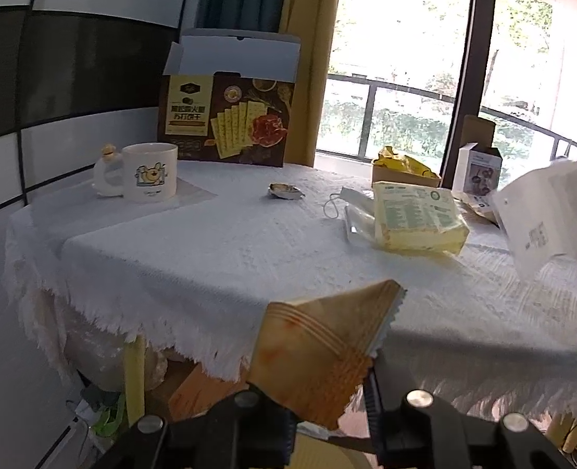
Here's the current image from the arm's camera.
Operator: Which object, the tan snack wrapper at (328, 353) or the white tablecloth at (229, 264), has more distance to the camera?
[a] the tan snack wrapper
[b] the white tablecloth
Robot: [b]
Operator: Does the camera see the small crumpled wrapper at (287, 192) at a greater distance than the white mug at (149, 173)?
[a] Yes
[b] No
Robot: [a]
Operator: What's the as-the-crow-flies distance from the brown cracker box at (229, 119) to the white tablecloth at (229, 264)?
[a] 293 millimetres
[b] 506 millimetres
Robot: [b]
